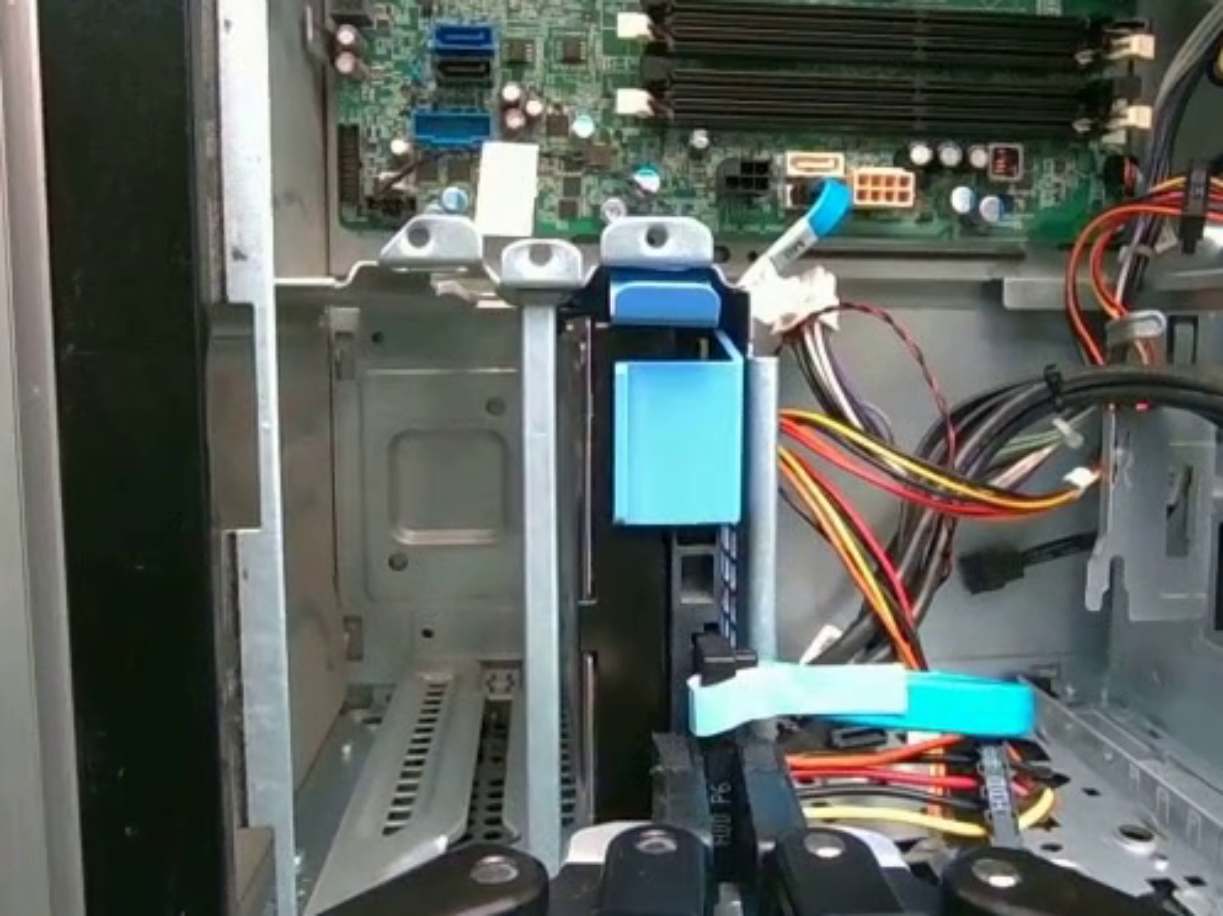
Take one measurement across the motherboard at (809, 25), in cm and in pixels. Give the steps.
Physical size ~ 23.6 cm
Edges: (326, 25), (1133, 25)
Apparent size = 1133 - 326 = 807 px
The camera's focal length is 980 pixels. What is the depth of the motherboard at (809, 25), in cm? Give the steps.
Distance = focal length * physical size / apparent size = 980 * 23.6 / 807 = 28.7 cm
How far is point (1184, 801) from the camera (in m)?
0.238
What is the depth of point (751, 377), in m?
0.163
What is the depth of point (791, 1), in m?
0.288
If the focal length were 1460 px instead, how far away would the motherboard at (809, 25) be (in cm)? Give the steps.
Distance = focal length * physical size / apparent size = 1460 * 23.6 / 807 = 42.7 cm
